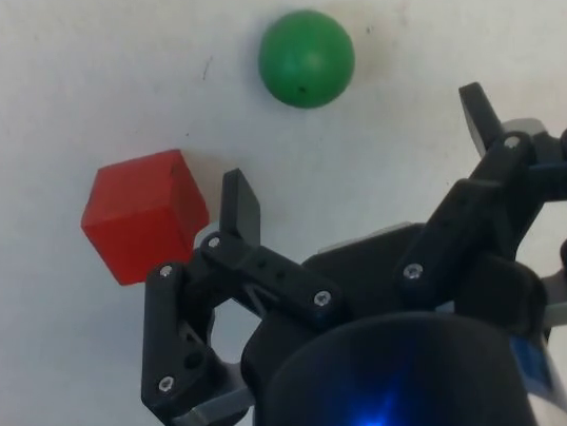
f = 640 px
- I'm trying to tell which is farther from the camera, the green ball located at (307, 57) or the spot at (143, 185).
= spot at (143, 185)
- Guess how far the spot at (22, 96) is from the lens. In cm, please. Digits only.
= 33.5
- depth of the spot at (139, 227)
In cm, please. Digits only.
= 32.6
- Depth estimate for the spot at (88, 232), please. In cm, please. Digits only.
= 32.9
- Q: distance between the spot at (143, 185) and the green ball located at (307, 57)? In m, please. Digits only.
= 0.114
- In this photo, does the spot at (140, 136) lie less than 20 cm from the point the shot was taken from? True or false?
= false
